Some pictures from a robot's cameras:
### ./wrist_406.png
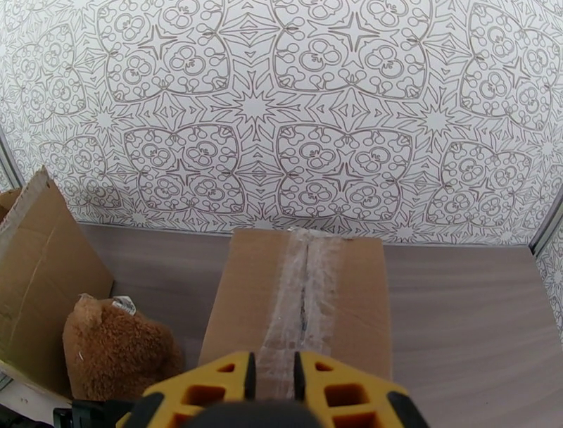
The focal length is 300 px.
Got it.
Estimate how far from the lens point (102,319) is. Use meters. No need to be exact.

About 0.22 m

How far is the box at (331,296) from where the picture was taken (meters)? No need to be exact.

About 0.22 m

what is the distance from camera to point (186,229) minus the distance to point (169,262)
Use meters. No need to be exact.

About 0.08 m

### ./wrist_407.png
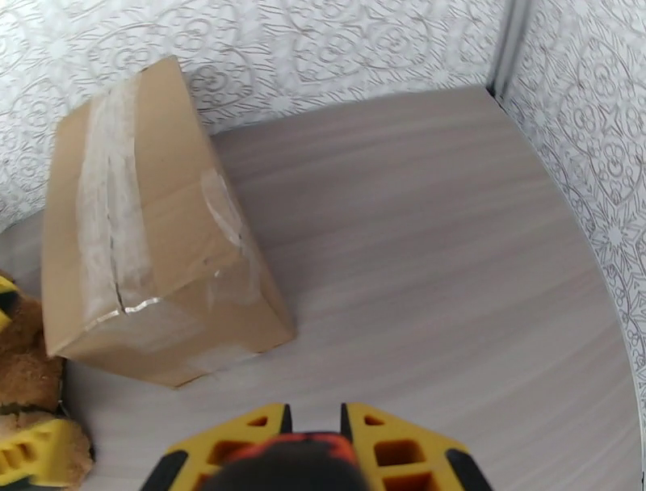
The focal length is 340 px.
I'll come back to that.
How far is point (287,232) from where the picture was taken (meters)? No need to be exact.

About 0.34 m

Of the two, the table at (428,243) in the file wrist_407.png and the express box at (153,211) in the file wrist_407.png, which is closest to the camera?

The express box

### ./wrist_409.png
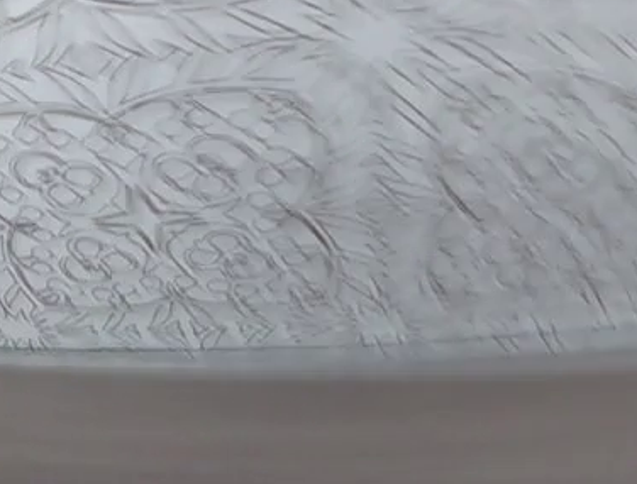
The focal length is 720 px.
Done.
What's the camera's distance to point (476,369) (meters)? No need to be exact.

About 0.42 m

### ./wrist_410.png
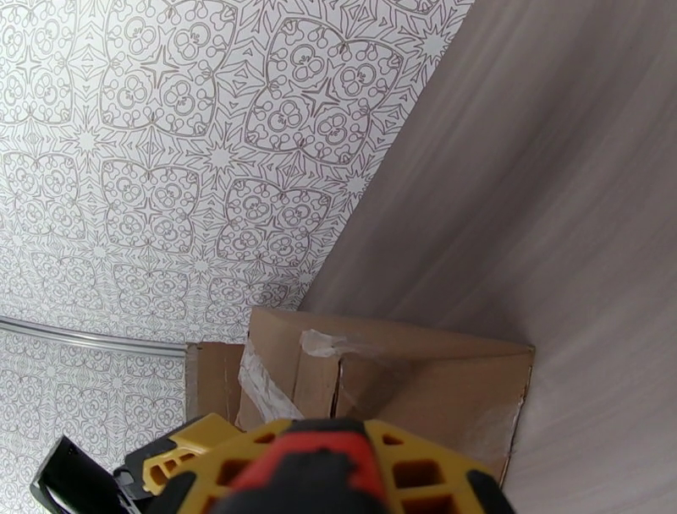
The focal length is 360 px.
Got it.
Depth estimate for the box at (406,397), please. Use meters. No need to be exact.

About 0.18 m

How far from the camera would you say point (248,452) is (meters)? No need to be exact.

About 0.07 m

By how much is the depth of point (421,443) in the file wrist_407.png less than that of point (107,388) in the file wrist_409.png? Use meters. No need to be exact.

0.36 m

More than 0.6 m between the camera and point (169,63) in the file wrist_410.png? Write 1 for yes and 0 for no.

0

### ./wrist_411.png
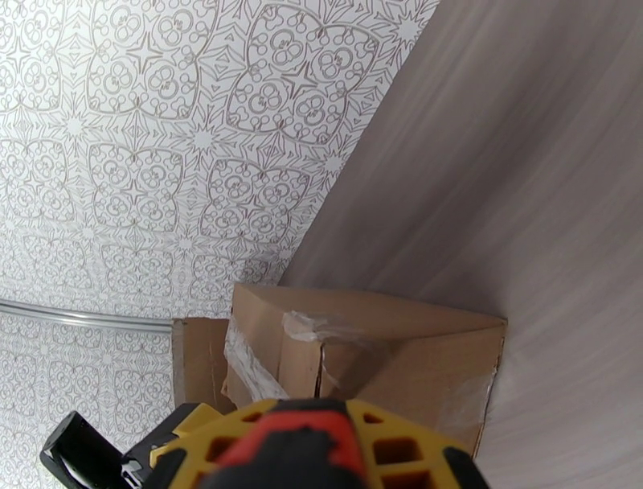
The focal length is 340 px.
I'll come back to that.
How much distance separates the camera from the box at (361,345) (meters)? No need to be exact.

About 0.17 m

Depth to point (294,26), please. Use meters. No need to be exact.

About 0.34 m

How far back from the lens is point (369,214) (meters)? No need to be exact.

About 0.43 m

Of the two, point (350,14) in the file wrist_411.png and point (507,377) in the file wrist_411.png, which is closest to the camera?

Point (507,377) in the file wrist_411.png

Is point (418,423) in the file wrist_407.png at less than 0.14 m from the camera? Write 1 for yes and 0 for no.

0

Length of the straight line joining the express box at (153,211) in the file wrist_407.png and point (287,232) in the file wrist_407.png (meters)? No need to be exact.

About 0.18 m

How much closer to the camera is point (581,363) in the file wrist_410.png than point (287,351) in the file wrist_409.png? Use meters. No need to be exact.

0.26 m

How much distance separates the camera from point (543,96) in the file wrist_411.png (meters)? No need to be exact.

About 0.19 m

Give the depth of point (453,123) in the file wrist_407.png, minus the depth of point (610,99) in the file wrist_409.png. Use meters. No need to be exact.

0.09 m

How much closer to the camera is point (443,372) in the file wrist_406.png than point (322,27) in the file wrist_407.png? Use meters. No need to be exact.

0.05 m

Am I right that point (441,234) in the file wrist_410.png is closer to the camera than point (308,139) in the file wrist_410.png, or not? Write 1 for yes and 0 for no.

1

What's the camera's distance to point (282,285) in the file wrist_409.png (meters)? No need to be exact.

About 0.41 m

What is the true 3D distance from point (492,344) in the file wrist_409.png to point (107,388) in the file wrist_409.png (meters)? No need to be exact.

About 0.24 m

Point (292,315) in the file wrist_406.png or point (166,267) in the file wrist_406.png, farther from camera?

Point (166,267) in the file wrist_406.png

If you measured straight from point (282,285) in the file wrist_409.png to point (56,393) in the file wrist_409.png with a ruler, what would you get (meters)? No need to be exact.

About 0.16 m

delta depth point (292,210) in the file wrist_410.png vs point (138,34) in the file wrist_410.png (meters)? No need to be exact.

About 0.27 m

